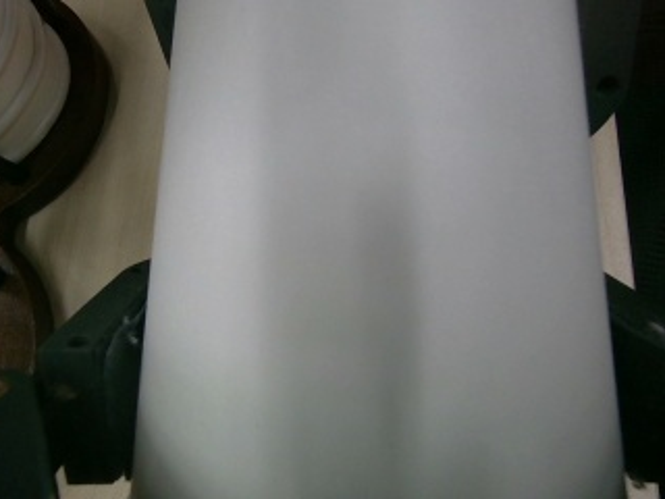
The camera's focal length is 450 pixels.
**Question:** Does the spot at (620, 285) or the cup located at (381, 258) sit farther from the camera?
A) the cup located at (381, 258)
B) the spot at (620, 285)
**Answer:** B

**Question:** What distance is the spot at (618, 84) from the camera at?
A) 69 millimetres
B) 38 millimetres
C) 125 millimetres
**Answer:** A

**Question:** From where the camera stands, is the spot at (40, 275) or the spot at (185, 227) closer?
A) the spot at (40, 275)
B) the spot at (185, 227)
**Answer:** B

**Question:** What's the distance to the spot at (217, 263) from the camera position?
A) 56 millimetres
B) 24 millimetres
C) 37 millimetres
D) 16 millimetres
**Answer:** A

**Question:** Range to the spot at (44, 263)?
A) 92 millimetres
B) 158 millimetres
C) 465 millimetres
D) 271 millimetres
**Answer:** B

